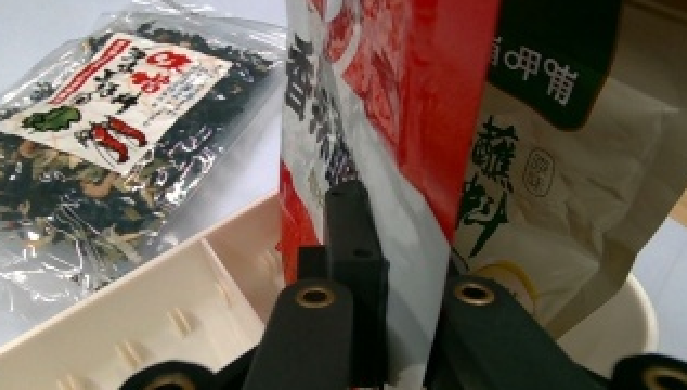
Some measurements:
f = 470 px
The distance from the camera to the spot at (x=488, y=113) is 0.149 metres.
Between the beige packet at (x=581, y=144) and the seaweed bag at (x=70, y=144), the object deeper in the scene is the seaweed bag.
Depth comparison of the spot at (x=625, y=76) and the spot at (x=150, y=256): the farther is the spot at (x=150, y=256).
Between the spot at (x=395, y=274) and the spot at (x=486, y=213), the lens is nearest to the spot at (x=395, y=274).
